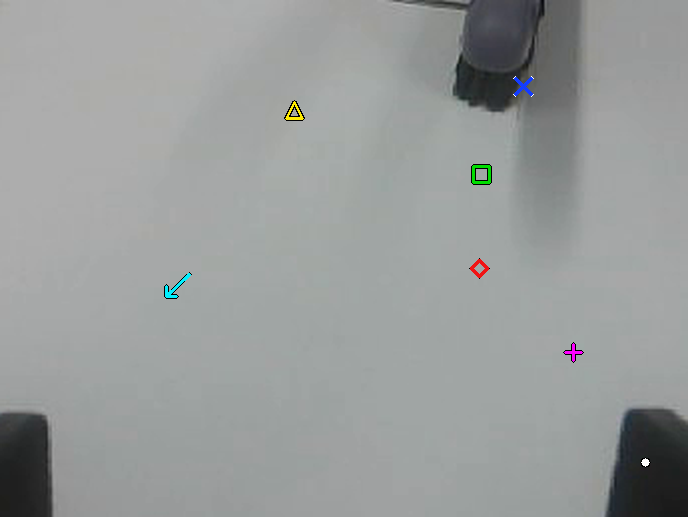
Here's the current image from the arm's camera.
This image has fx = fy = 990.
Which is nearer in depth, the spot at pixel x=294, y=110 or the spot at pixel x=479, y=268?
The spot at pixel x=479, y=268.
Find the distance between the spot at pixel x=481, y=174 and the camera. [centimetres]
52.1 cm.
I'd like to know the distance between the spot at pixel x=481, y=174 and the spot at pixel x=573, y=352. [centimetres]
11.8 cm.
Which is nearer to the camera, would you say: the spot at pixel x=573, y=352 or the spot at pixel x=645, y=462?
The spot at pixel x=645, y=462.
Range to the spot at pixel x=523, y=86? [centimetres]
57.2 cm.
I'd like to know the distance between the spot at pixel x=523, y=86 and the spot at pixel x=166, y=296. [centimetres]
24.7 cm.
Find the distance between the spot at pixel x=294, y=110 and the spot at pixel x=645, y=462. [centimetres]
45.9 cm.
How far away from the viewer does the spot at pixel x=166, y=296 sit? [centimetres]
45.7 cm.
